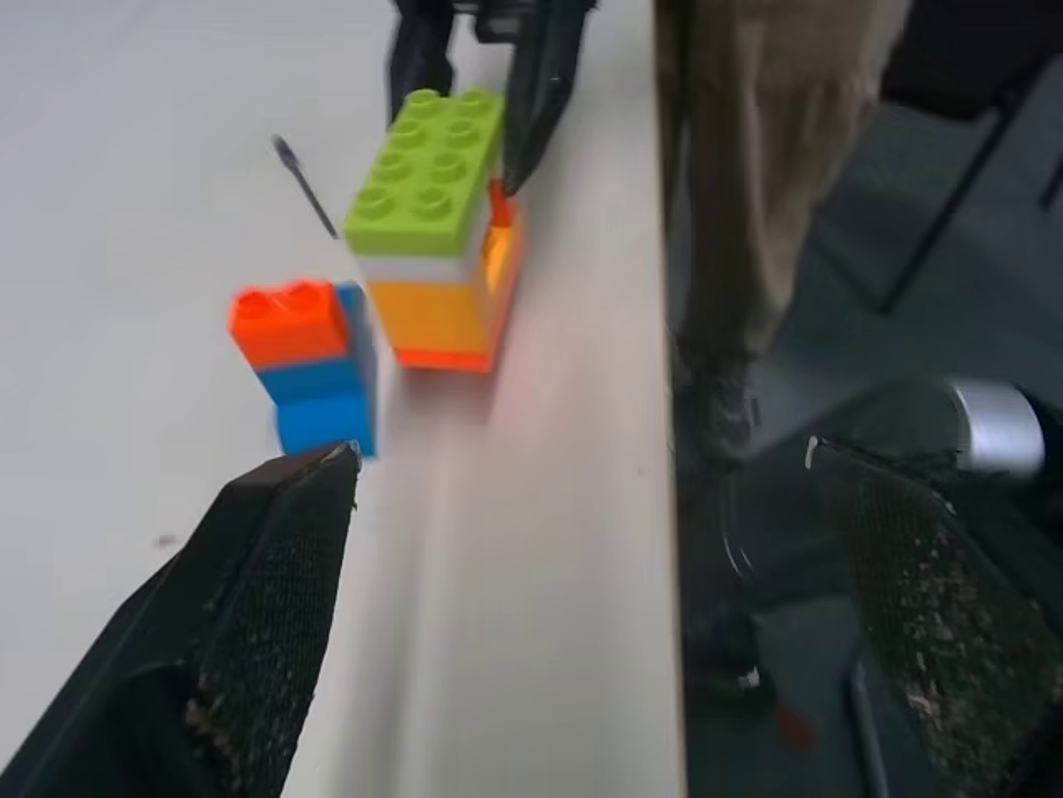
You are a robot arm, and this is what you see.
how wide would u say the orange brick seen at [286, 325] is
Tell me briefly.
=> 2.2 centimeters
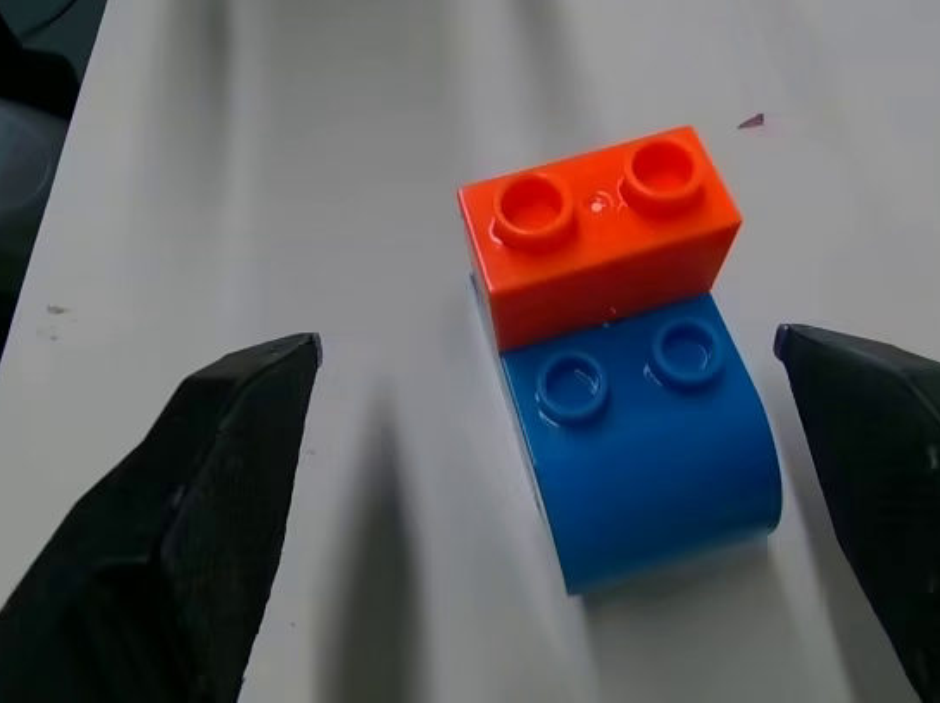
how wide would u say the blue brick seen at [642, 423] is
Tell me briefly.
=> 3.2 centimeters
